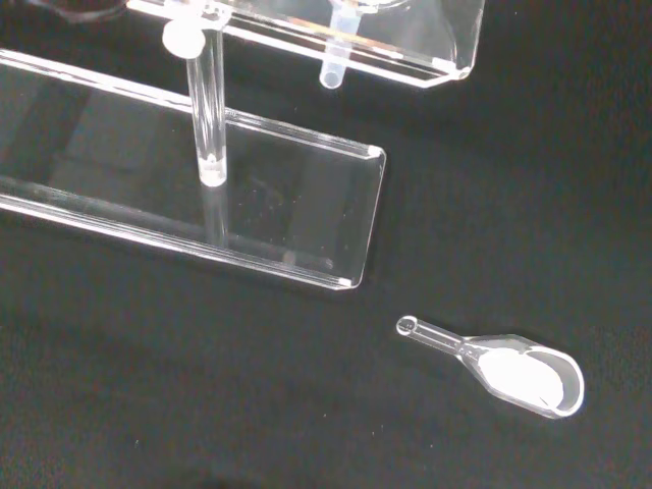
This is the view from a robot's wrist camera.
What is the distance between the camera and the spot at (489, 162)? 16.1 inches.
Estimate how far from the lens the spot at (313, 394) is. 13.2 inches.
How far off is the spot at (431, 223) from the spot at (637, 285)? 5.2 inches.
